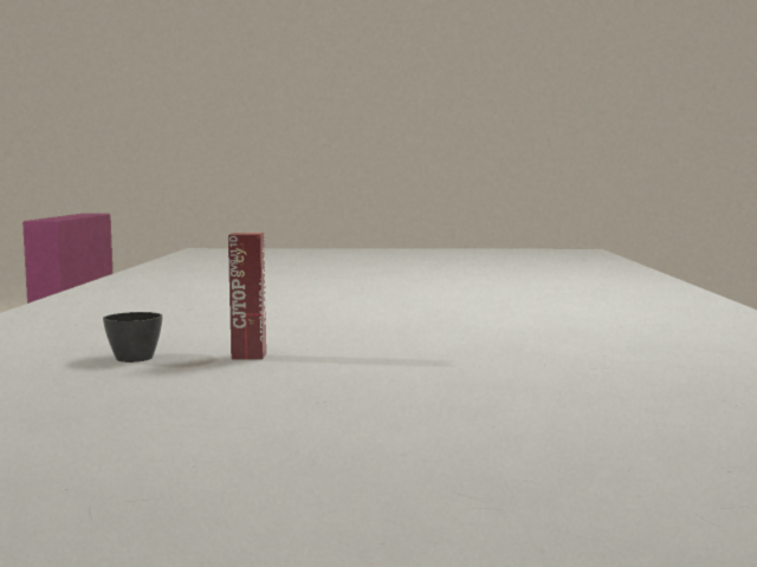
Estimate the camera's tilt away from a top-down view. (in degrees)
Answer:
about 82°
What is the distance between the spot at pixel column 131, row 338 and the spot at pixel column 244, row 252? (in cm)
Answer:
about 10.8 cm
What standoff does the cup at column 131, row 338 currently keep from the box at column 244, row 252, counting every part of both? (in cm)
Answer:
about 5.5 cm
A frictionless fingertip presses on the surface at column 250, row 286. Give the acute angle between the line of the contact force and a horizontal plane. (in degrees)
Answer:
about 0°
